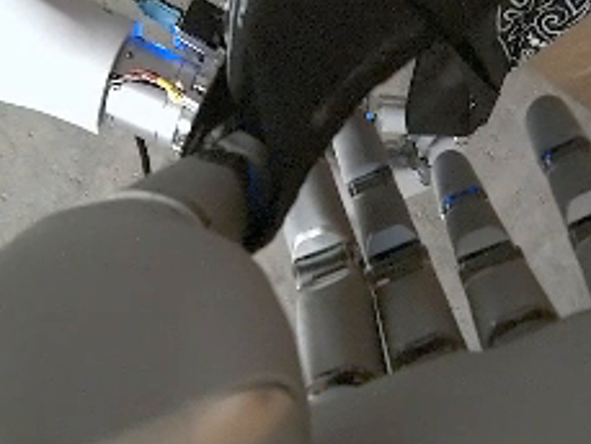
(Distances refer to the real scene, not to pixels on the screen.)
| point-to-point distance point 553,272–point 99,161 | 69.4 cm |
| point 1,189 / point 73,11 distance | 53.7 cm |
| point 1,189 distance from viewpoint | 83.6 cm |
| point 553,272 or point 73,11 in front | Point 73,11 |
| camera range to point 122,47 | 37.3 cm |
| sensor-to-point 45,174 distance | 83.9 cm |
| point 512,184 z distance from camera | 85.8 cm |
